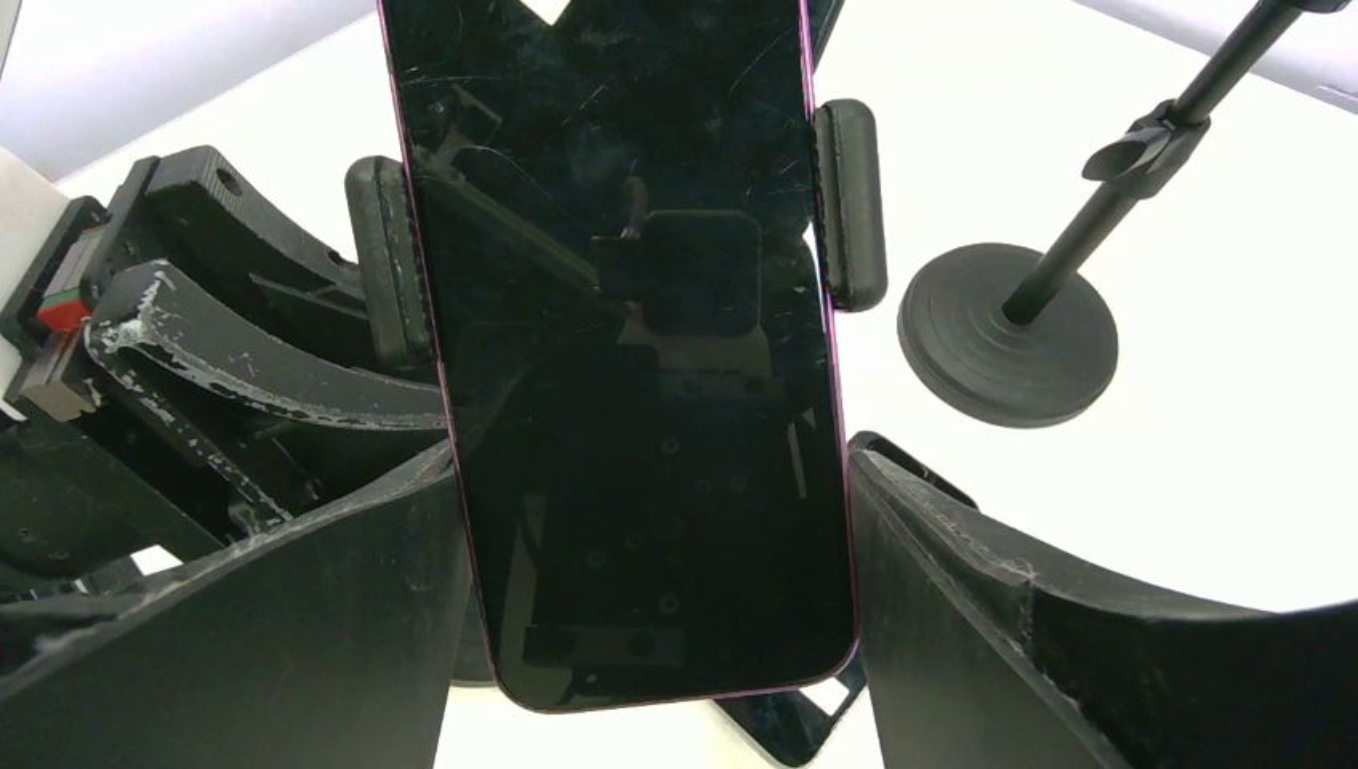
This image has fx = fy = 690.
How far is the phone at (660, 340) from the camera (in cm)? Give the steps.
Real size ≈ 6.7 cm
Edges: (438, 359), (831, 326)
Apparent size = √((831 − 438)² + (359 − 326)²) = 394 px
Depth = focal length × real size / apparent size = 690 × 6.7 / 394 = 11.7 cm
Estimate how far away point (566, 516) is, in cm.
12.2
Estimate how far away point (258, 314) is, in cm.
17.4
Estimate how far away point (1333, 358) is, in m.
0.363
